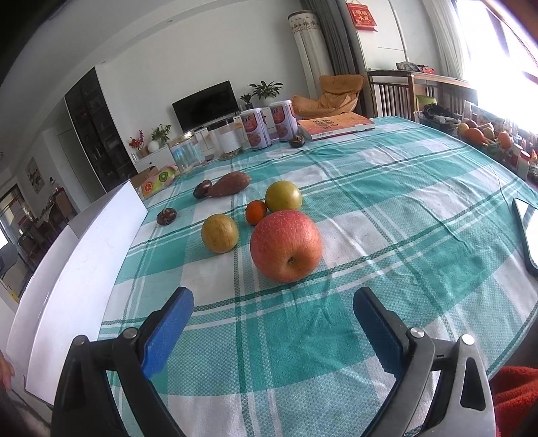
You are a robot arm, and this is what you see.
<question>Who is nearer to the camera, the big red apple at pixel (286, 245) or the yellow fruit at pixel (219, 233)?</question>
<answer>big red apple</answer>
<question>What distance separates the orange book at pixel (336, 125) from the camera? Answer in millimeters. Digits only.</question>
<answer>512</answer>
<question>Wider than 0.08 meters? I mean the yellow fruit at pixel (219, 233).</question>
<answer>No.</answer>
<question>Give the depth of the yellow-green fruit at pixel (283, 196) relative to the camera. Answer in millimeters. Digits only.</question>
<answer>266</answer>
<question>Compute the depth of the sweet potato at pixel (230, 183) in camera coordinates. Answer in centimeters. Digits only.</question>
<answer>36.9</answer>
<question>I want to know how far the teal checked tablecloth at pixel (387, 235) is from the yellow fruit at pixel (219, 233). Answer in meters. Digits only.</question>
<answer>0.197</answer>
